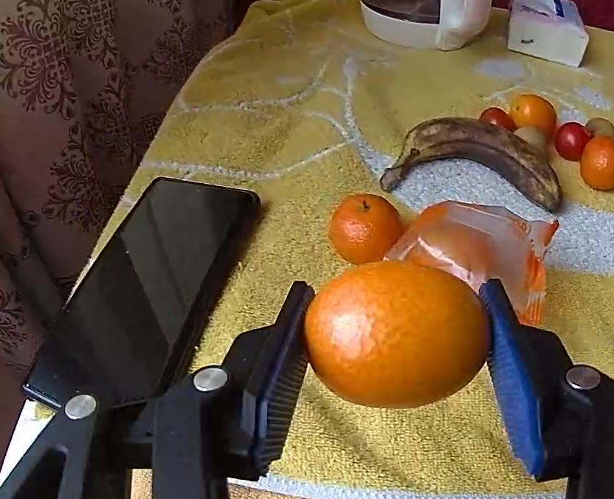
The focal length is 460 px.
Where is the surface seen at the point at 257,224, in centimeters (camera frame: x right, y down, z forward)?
(-2.9, -1.4, 26.8)

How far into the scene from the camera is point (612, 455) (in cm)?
5.3

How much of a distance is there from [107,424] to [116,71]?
0.558 m

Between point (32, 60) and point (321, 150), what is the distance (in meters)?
0.302

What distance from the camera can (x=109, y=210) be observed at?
52.6 cm

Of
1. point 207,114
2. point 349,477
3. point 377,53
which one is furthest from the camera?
point 377,53

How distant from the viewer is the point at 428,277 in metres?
0.102

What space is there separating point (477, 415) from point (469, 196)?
0.501 ft

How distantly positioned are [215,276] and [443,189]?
0.158 metres

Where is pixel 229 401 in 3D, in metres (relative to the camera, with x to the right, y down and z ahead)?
(-0.015, 0.028, 0.081)

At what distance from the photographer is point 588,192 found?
11.00 inches

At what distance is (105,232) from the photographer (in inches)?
10.59

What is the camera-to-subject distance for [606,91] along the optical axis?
371 millimetres

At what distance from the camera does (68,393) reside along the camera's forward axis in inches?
7.16

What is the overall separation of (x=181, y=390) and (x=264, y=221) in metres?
0.194

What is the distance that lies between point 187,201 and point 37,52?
0.257m

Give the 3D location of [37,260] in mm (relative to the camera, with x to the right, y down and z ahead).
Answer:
(-292, 23, 428)

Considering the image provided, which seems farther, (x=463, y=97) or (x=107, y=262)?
(x=463, y=97)

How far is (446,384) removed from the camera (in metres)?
0.096

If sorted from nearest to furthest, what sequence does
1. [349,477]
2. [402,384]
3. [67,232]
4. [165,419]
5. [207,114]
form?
[165,419] < [402,384] < [349,477] < [207,114] < [67,232]

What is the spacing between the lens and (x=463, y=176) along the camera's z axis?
0.976 ft

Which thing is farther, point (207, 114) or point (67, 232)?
point (67, 232)
